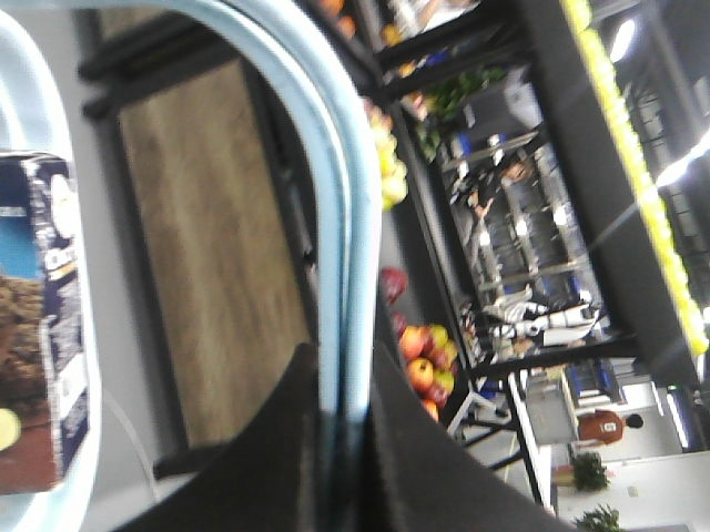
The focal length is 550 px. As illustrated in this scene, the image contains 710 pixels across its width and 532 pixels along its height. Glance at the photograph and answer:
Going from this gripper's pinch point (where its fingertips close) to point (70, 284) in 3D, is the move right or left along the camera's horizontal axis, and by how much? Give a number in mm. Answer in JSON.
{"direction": "left", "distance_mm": 99}

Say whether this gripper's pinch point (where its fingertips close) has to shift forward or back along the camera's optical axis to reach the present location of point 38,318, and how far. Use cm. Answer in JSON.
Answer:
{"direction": "forward", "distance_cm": 7.3}

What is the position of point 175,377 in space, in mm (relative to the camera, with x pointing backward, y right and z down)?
(-1471, -440, 361)

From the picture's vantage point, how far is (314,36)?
8.8 cm

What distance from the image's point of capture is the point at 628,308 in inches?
61.17

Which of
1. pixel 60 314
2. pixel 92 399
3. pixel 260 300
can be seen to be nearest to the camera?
pixel 60 314

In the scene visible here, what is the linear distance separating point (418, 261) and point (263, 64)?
1675 millimetres

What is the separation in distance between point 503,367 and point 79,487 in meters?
1.686

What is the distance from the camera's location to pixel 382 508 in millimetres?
62

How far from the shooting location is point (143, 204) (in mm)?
1516

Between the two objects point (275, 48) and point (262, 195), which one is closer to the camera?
point (275, 48)

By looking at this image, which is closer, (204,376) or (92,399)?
(92,399)

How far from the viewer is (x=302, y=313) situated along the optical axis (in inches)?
52.90

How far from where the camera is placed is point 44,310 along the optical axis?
0.638ft

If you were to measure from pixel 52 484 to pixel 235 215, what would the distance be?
123.3cm

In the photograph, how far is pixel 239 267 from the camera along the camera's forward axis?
4.585ft

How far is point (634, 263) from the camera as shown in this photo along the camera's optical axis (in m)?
1.528

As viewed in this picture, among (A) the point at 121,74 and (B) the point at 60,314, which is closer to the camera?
(B) the point at 60,314

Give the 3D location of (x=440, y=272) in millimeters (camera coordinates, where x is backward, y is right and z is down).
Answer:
(-1778, 324, 97)

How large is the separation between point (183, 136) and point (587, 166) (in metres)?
1.189

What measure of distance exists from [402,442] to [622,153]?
5.568 ft

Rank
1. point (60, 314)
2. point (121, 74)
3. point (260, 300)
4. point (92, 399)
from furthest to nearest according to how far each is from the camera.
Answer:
1. point (121, 74)
2. point (260, 300)
3. point (92, 399)
4. point (60, 314)

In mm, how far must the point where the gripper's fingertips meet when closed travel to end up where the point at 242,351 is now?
1302

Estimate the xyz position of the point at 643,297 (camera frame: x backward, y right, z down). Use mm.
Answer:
(-1502, 822, 150)

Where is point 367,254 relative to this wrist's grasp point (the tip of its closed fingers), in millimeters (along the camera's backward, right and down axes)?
(29, 4, -28)

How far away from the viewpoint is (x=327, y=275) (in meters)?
0.092

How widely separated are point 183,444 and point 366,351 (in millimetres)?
1489
